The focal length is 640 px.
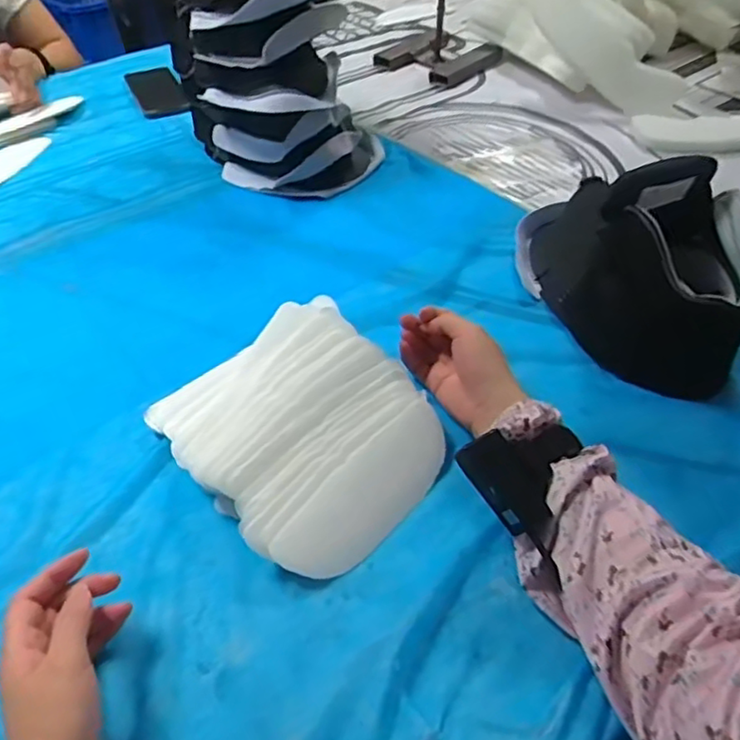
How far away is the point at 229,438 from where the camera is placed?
1.624 feet

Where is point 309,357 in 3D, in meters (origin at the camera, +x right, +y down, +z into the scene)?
(-0.051, -0.011, 0.540)

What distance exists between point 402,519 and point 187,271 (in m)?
0.388

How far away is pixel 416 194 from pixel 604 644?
1.897ft

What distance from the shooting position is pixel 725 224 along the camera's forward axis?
1.791ft

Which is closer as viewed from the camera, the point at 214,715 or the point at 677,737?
the point at 677,737

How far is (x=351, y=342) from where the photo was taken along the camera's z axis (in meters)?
0.555

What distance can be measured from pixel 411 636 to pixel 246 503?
14.6cm

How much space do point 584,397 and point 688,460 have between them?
0.097 m

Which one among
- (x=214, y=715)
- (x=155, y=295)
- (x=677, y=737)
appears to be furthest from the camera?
(x=155, y=295)

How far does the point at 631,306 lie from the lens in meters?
0.568

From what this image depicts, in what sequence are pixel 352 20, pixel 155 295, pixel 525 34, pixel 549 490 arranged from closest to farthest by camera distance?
pixel 549 490, pixel 155 295, pixel 525 34, pixel 352 20

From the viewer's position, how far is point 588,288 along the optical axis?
611mm

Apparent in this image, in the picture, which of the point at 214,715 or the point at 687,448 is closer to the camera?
the point at 214,715

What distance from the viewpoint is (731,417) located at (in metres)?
0.562

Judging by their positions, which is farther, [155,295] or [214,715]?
[155,295]

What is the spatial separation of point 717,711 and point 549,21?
928 mm

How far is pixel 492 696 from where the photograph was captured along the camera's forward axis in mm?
407

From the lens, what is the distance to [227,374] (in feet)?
1.791

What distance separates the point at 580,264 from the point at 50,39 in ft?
3.592

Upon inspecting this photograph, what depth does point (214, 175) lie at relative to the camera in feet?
2.782

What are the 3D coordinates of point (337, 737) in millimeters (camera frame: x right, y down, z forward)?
(-20, 217, 379)

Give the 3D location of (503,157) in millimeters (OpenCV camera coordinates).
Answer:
(179, -287, 875)
